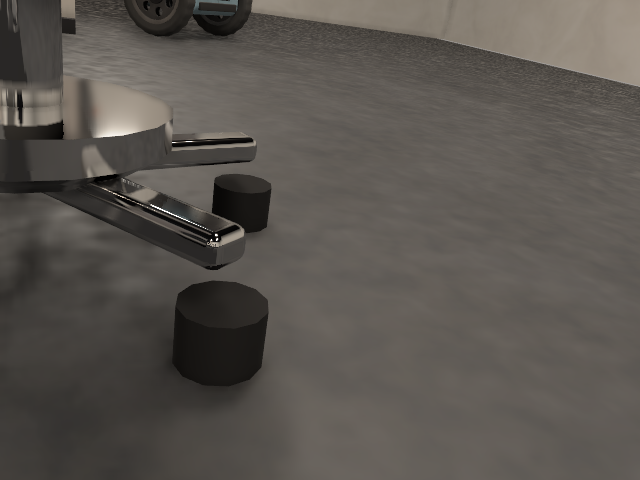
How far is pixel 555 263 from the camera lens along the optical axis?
734mm

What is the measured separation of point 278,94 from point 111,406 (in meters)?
1.282

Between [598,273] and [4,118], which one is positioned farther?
[598,273]

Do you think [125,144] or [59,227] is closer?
[125,144]

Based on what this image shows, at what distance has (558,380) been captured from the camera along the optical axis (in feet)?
1.606

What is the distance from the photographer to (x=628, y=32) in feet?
13.680

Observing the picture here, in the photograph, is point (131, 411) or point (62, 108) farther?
point (62, 108)

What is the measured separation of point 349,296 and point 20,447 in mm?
318

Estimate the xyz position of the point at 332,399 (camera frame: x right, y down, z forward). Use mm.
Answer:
(9, 118, 422)

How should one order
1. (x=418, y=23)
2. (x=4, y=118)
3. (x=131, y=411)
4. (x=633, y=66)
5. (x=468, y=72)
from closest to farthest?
1. (x=131, y=411)
2. (x=4, y=118)
3. (x=468, y=72)
4. (x=633, y=66)
5. (x=418, y=23)

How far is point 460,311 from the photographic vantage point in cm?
57.7

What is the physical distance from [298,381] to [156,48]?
187.7cm

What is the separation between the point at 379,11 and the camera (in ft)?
19.033

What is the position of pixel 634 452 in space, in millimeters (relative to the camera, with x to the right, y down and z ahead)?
(230, 156, 418)

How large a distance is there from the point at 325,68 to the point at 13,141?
6.470 feet

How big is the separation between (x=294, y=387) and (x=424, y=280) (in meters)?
0.251

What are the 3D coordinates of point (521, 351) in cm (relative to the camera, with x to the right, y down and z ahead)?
(18.5, 10.2, 52.4)

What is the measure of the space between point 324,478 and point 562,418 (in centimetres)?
20.6

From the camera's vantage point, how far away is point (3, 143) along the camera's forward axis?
0.385 meters

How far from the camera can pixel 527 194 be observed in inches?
39.92

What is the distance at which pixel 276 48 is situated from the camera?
266.7cm

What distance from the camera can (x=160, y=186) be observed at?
0.774 meters

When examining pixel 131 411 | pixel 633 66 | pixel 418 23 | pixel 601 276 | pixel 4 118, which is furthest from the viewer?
pixel 418 23
